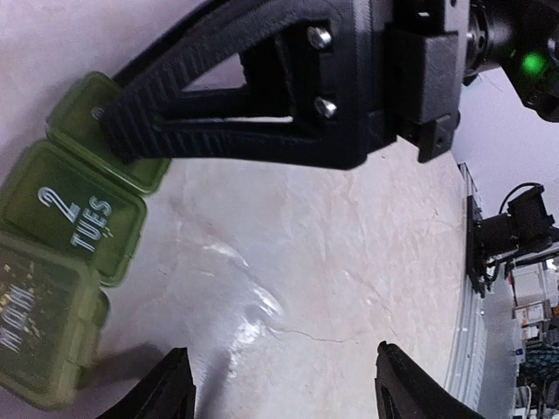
Which of the two, the containers @ [62, 236] or the spot at [332, 348], is further from the camera? Answer in a sentence. -> The spot at [332, 348] is further away.
How far does the camera sit from the spot at [250, 335]? Answer in a sentence. -> The depth is 12.1cm.
How far from the camera would you say the spot at [468, 350] is? Answer in a sentence. -> The depth is 29.7cm.
